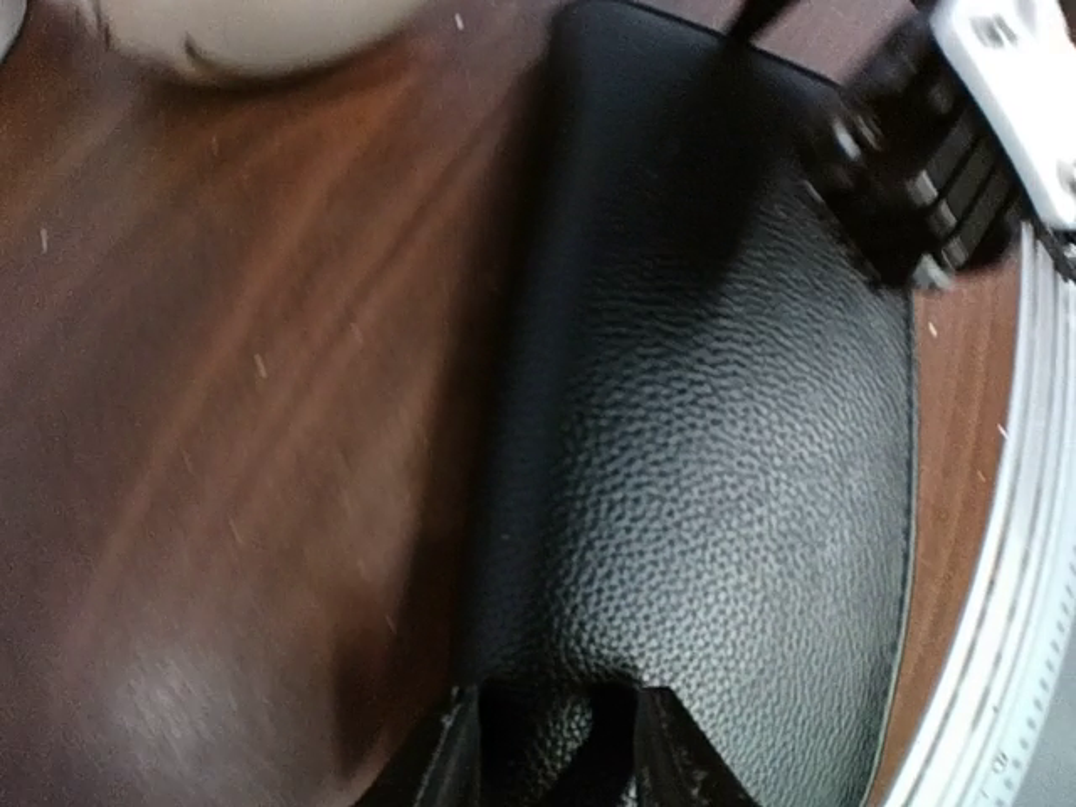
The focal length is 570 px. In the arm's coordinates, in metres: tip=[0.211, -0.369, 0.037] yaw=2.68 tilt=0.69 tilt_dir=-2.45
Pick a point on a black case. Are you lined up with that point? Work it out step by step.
Black case: at (696, 505)
Spot straight below the gripper: (541, 698)
Offset right in the image ≈ 0.035 m
Offset up in the image ≈ 0.040 m
Image right, in the arm's axes = (cos(yaw), sin(yaw)) = (cos(2.68), sin(2.68)) = (-0.895, 0.445)
Image up, in the arm's axes = (-sin(yaw), cos(yaw)) = (-0.445, -0.895)
Move = offset right × image right + offset up × image up = 0.035 × (-0.895, 0.445) + 0.040 × (-0.445, -0.895) = (-0.049, -0.020) m
Goal = tip + move = (0.211, -0.369) + (-0.049, -0.020) = (0.162, -0.389) m
Length of the move = √((-0.049)² + (-0.020)²) = 0.053 m
Lined up (within 0.02 m)? 0.053 ≥ 0.02, so no
